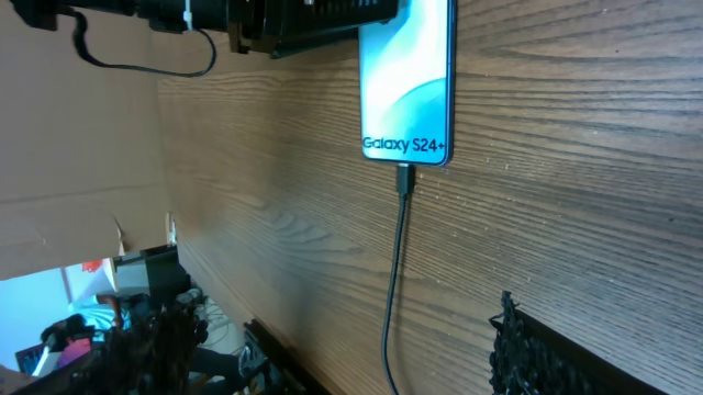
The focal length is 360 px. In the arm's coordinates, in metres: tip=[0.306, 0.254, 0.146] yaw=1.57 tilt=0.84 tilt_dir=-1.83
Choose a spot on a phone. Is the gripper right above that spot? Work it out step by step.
Phone: at (406, 45)
Where the gripper would land: (557, 213)
Gap right in the picture: about -0.104 m
Gap up in the picture: about 0.099 m
Picture right, in the arm's axes = (cos(yaw), sin(yaw)) = (cos(1.57), sin(1.57)) = (0.001, 1.000)
Picture up, in the arm's axes = (-sin(yaw), cos(yaw)) = (-1.000, 0.001)
Move = gap right * picture right + gap up * picture up = -0.104 * (0.001, 1.000) + 0.099 * (-1.000, 0.001) = (-0.099, -0.104) m
Goal = tip + move = (0.306, 0.254) + (-0.099, -0.104) = (0.207, 0.150) m
Length of the move = sqrt((-0.099)^2 + (-0.104)^2) = 0.144 m
Lined up (within 0.02 m)? 0.144 >= 0.02, so no
